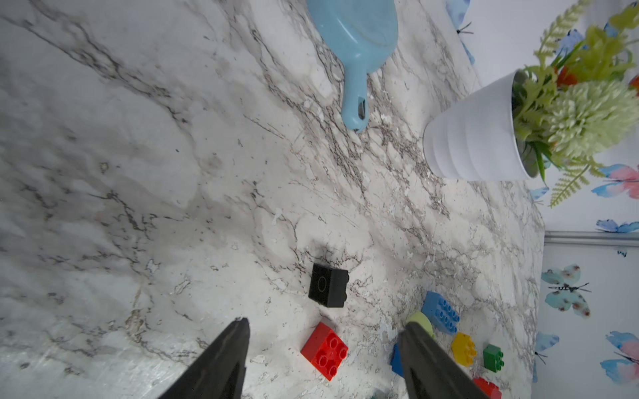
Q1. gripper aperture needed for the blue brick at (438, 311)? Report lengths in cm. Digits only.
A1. 3.8

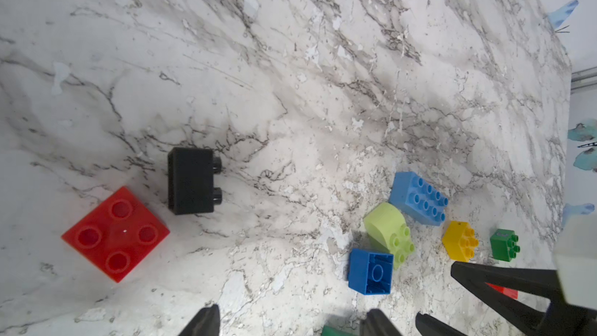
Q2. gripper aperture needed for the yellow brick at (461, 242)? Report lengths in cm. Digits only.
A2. 3.9

